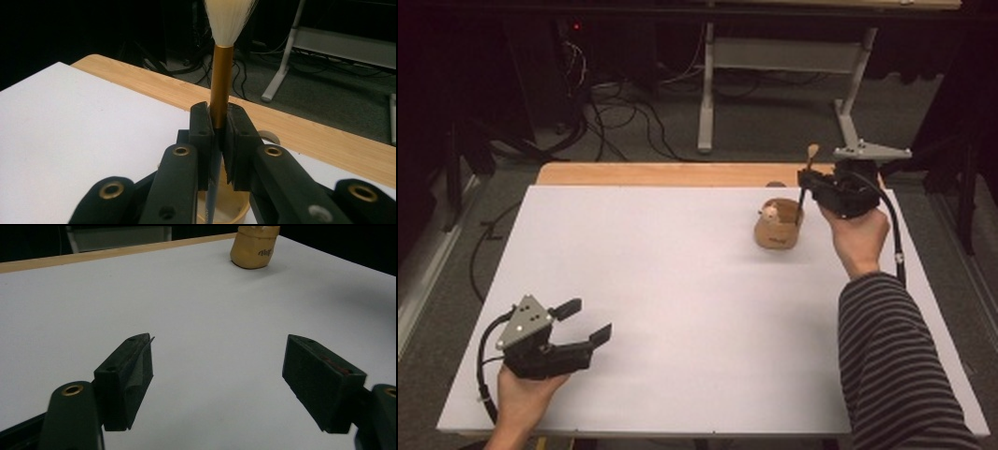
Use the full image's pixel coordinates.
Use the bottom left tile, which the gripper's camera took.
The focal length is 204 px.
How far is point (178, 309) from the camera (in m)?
0.282
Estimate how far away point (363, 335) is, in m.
0.280
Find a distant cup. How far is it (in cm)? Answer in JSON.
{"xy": [254, 249], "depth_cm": 37.8}
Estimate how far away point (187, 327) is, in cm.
25.5
